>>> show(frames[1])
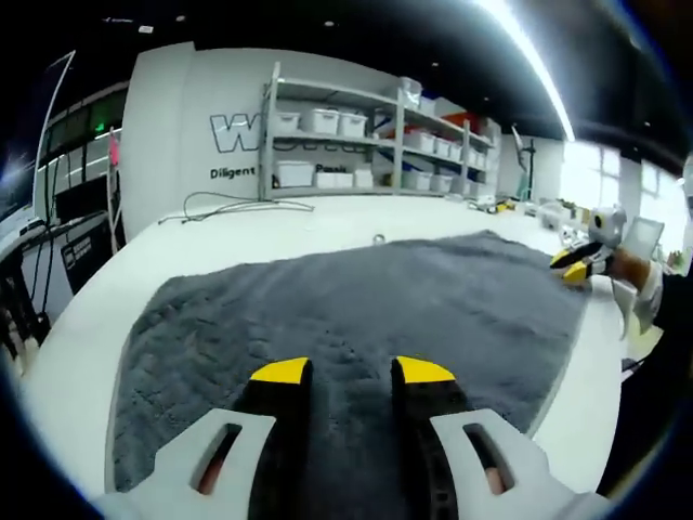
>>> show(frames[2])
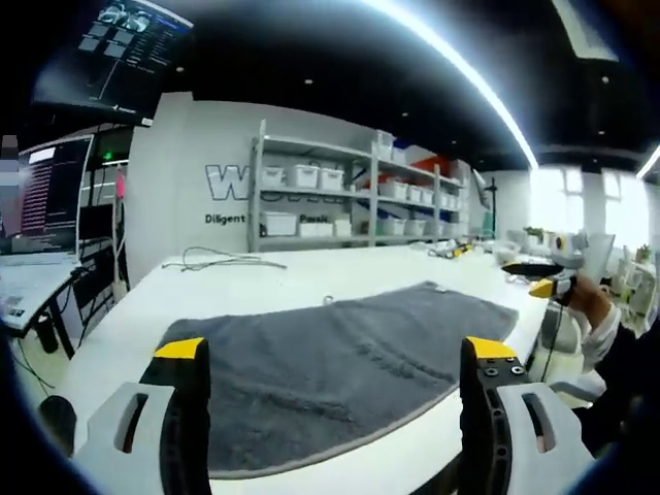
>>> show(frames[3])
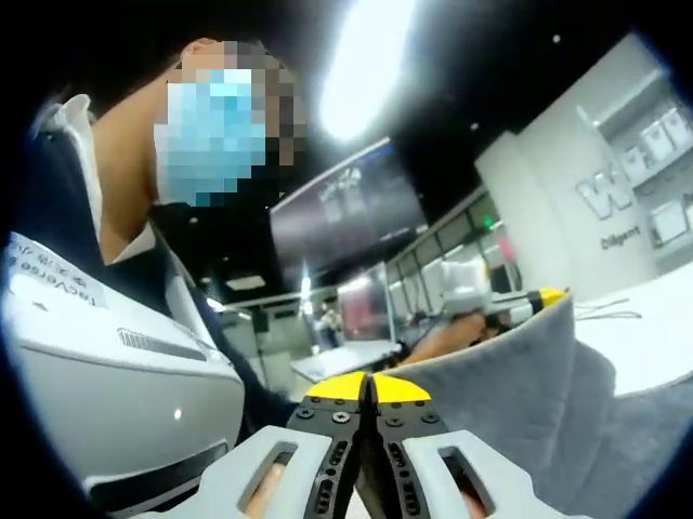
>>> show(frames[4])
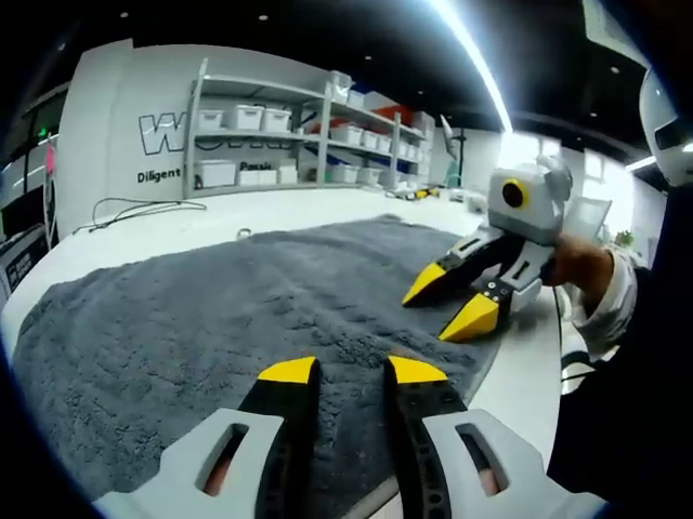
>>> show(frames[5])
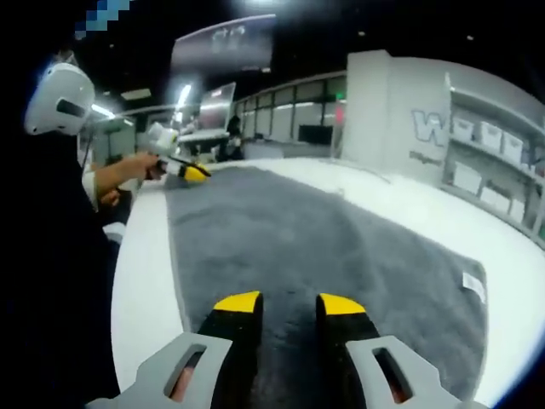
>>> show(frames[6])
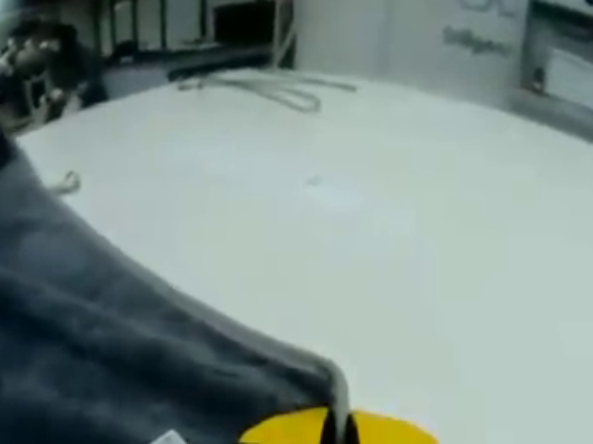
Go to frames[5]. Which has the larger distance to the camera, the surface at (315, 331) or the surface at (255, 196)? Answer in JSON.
{"answer": "surface at (255, 196)"}

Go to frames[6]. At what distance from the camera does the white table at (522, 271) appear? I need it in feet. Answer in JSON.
{"answer_ft": 0.6}

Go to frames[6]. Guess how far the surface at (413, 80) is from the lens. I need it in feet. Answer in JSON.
{"answer_ft": 7.7}

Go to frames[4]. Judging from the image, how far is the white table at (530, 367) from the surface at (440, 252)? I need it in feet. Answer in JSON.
{"answer_ft": 0.8}

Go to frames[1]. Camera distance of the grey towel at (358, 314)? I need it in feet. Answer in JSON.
{"answer_ft": 0.7}

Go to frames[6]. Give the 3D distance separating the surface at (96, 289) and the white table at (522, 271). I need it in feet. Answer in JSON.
{"answer_ft": 0.9}

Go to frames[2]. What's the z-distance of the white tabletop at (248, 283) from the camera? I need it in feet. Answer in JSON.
{"answer_ft": 2.1}

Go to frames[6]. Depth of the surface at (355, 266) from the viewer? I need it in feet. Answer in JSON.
{"answer_ft": 0.7}

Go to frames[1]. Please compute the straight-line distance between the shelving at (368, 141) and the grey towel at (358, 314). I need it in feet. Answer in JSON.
{"answer_ft": 7.9}

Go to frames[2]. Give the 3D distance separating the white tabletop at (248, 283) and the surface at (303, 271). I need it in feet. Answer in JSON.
{"answer_ft": 0.8}

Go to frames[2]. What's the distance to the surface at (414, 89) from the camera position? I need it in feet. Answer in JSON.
{"answer_ft": 7.4}

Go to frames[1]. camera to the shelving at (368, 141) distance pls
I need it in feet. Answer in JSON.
{"answer_ft": 7.3}

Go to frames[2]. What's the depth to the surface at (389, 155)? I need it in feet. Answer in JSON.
{"answer_ft": 9.6}

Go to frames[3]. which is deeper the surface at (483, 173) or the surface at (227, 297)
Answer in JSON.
{"answer": "surface at (227, 297)"}

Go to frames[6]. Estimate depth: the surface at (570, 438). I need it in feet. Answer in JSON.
{"answer_ft": 0.3}

